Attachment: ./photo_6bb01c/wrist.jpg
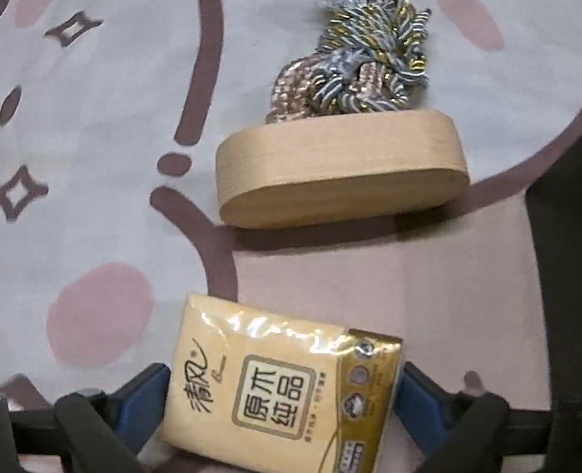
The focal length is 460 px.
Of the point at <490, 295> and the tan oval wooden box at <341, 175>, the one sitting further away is the point at <490, 295>.
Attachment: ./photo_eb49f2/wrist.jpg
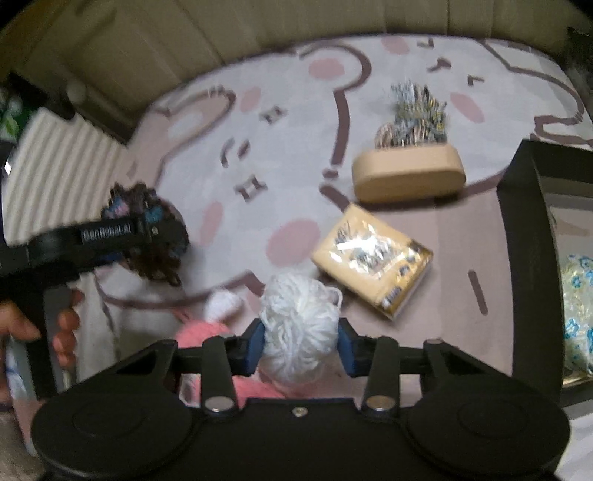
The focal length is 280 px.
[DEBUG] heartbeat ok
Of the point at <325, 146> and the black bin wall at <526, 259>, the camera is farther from the point at <325, 146>.
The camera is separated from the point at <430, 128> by 19.6 cm.
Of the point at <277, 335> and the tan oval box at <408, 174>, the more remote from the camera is the tan oval box at <408, 174>.
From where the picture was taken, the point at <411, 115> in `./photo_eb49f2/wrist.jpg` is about 20.4 cm away.
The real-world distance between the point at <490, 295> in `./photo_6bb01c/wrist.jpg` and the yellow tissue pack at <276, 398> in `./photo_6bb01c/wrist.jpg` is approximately 10.1 cm.
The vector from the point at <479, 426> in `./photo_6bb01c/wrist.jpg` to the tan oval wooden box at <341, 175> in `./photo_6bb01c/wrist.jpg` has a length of 9.0 cm.
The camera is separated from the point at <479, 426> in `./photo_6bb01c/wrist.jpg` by 7.6 cm.
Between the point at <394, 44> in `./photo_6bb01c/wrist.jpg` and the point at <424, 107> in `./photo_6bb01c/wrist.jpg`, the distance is 3.7 cm.
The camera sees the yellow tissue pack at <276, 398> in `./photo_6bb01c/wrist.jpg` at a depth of 12.0 cm.
